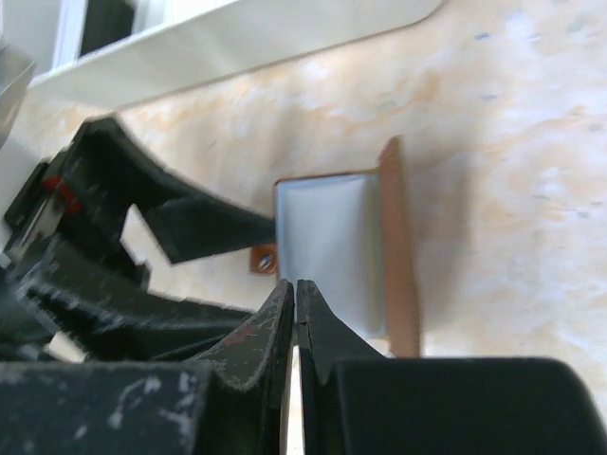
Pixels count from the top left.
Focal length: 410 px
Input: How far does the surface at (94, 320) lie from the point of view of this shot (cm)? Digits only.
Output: 15.2
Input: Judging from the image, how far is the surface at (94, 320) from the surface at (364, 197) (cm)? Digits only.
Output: 15.0
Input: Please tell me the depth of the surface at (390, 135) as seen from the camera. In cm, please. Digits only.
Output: 24.9
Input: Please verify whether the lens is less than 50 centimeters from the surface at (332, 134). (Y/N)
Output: Y.
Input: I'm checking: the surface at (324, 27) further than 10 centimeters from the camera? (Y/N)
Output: Y.
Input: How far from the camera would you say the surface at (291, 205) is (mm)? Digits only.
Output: 251
